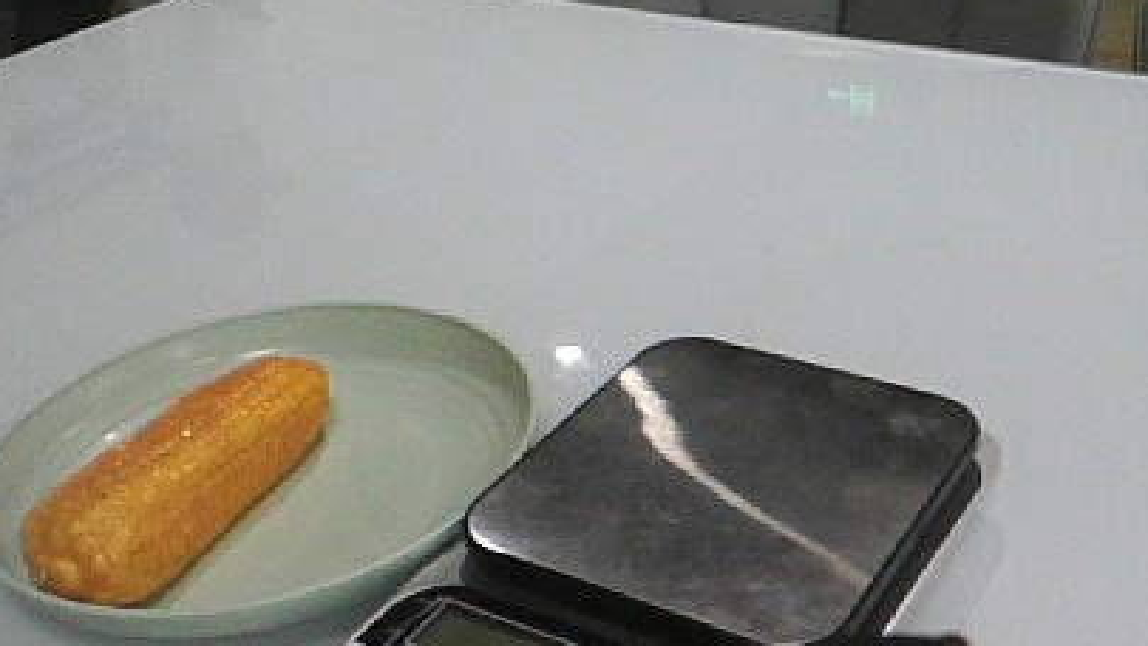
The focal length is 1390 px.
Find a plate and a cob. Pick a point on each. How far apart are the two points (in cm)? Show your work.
Plate: pixel (429, 423), depth ≈ 55.3 cm
Cob: pixel (151, 502), depth ≈ 46.2 cm
Difference across the image ≈ 7.3 cm
Depth difference = 55.3 - 46.2 = 9.1 cm
Straight-line distance = √(difference across the image² + depth difference²) = √(7.3² + 9.1²) = 11.7 cm
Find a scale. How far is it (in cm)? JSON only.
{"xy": [744, 497], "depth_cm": 45.0}
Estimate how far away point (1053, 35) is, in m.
1.08
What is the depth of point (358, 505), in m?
0.51
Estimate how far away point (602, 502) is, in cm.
45.1
